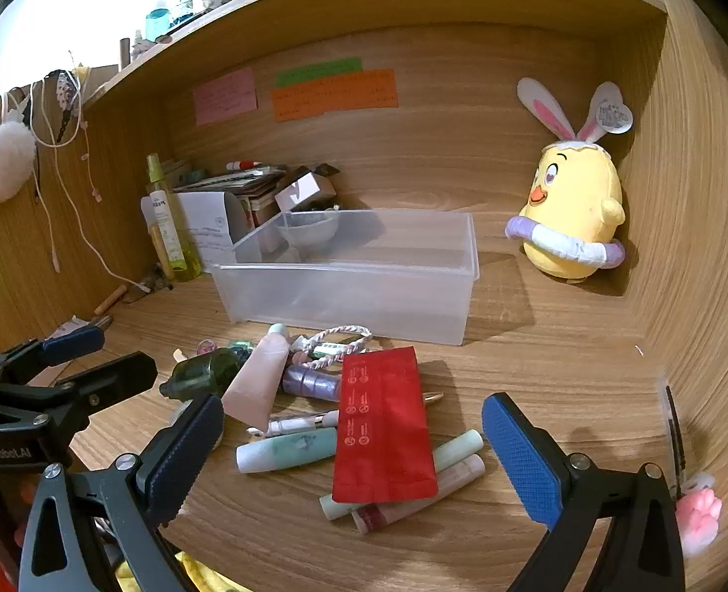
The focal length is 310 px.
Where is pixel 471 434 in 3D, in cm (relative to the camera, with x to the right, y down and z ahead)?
(6.9, 8.7, 17.3)

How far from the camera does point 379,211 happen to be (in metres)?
0.376

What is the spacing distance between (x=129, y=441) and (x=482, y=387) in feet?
1.012

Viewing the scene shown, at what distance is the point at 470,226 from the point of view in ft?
1.028

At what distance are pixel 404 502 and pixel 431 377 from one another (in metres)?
0.113

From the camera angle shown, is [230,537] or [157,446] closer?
[157,446]

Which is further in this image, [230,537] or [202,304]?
[202,304]

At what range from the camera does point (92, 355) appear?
0.298 m

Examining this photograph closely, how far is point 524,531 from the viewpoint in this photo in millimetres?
120

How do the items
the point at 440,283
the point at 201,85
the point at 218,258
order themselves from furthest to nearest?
the point at 201,85
the point at 218,258
the point at 440,283

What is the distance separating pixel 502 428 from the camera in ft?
0.290

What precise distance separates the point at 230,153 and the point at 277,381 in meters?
0.481

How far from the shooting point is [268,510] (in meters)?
0.151

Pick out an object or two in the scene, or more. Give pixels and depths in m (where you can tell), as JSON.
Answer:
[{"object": "mint tube", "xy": [286, 450], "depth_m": 0.177}, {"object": "red pouch", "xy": [383, 425], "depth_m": 0.171}, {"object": "empty clear bin", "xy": [353, 289]}, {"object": "pink tube", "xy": [259, 378], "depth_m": 0.197}, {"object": "bowl", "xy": [308, 229], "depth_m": 0.418}, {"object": "yellow plush chick", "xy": [574, 214], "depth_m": 0.268}]

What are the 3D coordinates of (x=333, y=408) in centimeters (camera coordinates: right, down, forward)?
(-2.3, 8.6, 22.1)

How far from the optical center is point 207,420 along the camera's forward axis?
8.7cm

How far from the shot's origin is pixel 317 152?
1.528 feet

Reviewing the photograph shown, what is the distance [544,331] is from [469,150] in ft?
0.941
